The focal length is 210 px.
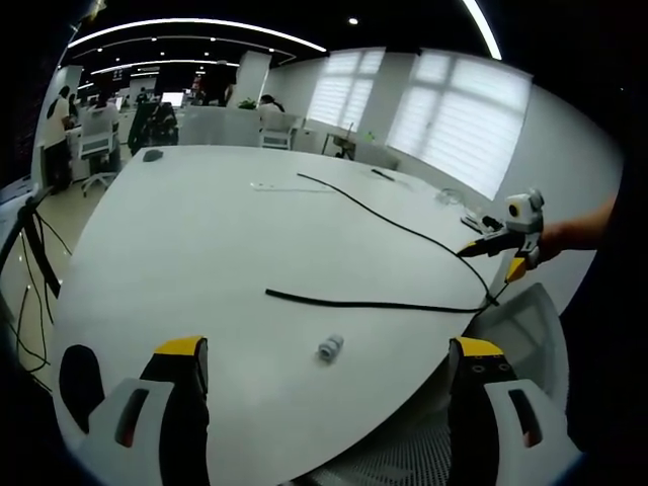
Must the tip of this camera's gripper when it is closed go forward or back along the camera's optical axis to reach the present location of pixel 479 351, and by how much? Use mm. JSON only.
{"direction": "back", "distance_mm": 41}

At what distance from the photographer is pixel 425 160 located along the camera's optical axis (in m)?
2.514

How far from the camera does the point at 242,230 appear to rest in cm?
39.1

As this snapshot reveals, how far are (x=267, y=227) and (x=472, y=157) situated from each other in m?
2.614

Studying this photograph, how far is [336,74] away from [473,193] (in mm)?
3843

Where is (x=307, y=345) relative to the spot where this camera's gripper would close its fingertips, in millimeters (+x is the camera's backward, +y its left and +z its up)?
(-121, 28, -63)

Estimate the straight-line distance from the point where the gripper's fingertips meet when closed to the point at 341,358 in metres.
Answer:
0.143

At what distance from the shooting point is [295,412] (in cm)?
16.3

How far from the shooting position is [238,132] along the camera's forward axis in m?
1.008

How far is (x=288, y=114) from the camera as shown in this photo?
278.0cm

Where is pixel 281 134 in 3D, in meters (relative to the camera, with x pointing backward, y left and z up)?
(-2.906, 0.695, 1.684)

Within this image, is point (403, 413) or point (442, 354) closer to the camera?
point (403, 413)

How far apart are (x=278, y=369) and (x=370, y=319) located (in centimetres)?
15.6

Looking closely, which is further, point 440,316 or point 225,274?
point 440,316

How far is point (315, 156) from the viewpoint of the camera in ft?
4.013

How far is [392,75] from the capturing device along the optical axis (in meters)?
2.607

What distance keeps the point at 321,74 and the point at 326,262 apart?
5.497 m

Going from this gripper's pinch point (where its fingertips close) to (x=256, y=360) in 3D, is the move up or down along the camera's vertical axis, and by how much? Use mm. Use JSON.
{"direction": "down", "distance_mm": 68}

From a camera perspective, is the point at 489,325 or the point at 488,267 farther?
the point at 488,267

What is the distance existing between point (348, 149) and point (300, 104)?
9.672 feet

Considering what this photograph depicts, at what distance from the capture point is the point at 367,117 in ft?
10.506

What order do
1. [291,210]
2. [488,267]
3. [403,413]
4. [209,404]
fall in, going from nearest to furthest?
1. [209,404]
2. [403,413]
3. [291,210]
4. [488,267]

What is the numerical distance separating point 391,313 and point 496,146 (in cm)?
259.0

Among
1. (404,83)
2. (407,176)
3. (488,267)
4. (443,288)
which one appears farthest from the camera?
(404,83)

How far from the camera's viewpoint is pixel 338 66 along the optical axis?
3.524 meters

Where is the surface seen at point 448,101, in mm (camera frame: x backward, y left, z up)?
(-2028, -1591, 1890)

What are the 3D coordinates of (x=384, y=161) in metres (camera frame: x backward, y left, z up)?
(-2.061, -0.590, 0.867)
